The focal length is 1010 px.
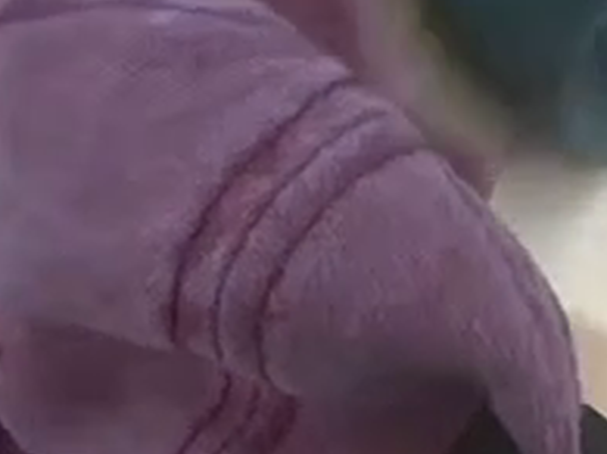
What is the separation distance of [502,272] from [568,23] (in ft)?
0.709

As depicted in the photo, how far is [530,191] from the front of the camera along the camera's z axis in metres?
0.351

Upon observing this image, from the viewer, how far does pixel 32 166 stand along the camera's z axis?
0.342 feet

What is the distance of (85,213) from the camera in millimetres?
100

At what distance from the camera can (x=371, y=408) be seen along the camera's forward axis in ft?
0.300

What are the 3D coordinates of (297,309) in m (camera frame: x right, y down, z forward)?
(0.000, 0.007, 0.090)

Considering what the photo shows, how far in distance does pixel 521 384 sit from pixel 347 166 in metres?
0.025

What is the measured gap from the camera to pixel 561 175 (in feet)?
1.172

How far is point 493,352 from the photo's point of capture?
3.41 inches

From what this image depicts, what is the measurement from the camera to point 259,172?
0.310ft

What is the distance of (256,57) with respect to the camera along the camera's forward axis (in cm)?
10.0

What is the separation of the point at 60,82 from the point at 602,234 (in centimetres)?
27.8

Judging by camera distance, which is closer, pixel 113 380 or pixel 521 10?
pixel 113 380

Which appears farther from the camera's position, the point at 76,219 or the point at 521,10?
the point at 521,10

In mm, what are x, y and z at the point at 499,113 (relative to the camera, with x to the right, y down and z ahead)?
(72, -41, 362)

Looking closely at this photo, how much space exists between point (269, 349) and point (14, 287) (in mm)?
28

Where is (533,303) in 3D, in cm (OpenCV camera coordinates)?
(2.1, 0.7, 9.0)

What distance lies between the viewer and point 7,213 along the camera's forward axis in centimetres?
10.5

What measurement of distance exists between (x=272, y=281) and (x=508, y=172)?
0.274 metres

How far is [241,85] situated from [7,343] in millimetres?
35
